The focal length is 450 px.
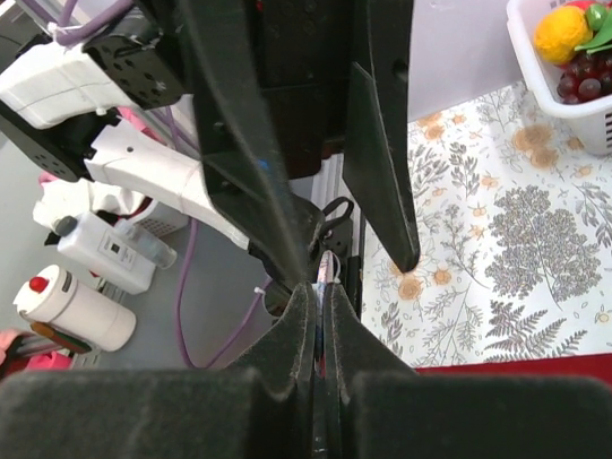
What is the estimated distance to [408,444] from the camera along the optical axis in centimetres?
3.0

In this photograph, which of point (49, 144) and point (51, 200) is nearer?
point (49, 144)

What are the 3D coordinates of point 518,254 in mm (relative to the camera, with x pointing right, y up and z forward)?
(224, -27, 456)

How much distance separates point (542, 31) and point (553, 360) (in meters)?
0.351

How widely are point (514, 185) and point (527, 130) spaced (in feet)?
0.294

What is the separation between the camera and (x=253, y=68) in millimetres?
178

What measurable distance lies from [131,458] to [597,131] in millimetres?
507

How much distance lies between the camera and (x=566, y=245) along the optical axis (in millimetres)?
433

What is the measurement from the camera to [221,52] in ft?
0.513

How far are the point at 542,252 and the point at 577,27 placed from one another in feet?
0.794

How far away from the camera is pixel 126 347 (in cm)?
75.3

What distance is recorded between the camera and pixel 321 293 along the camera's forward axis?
0.429 ft

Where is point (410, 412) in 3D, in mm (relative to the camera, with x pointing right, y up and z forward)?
(8, -13, 32)

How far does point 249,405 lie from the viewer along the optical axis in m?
0.036

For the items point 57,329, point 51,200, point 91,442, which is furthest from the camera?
point 51,200

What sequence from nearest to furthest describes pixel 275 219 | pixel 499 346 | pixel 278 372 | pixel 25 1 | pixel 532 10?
pixel 278 372 → pixel 275 219 → pixel 499 346 → pixel 532 10 → pixel 25 1

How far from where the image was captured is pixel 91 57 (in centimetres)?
32.6

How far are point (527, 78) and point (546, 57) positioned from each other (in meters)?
0.059

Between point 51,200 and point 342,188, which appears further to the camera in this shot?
point 51,200

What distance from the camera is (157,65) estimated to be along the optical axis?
0.932ft

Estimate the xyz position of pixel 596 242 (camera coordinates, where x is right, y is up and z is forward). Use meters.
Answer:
(0.283, -0.013, 0.417)

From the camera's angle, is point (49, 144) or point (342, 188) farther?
point (342, 188)

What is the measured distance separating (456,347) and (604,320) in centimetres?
13.3
